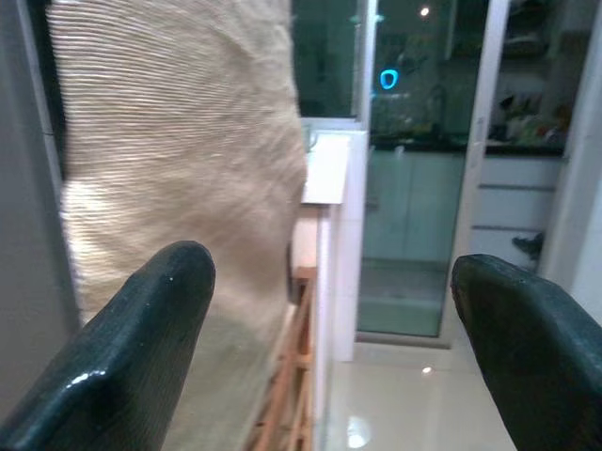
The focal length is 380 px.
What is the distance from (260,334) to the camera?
1.170 ft

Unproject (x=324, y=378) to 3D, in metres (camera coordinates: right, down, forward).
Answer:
(0.048, 0.342, 0.860)

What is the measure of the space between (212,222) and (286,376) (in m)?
0.30

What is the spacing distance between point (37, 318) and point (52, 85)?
0.345 feet

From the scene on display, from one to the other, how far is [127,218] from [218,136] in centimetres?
8.8

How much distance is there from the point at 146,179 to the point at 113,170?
1.6 cm

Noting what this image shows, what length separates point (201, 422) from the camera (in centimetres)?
24.7

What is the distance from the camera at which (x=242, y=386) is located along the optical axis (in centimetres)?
31.4

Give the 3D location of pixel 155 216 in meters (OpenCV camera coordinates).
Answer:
(-0.072, -0.005, 0.186)

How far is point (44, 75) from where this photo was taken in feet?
0.49

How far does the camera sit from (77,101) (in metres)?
0.15

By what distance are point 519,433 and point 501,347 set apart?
0.02m

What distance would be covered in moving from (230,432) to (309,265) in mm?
480

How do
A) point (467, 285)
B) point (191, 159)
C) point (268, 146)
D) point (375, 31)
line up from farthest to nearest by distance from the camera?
1. point (375, 31)
2. point (268, 146)
3. point (191, 159)
4. point (467, 285)

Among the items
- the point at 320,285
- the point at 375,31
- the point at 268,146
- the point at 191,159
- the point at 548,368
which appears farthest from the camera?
the point at 375,31

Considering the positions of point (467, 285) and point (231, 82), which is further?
point (231, 82)

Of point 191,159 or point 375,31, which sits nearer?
point 191,159

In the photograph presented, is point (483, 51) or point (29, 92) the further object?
point (483, 51)

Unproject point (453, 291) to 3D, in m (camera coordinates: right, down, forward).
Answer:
(0.040, 0.018, 0.103)

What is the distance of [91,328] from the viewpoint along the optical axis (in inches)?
2.43

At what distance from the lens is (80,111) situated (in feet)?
0.49

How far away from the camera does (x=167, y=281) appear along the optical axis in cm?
7.5

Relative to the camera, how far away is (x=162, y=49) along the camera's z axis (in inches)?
7.09
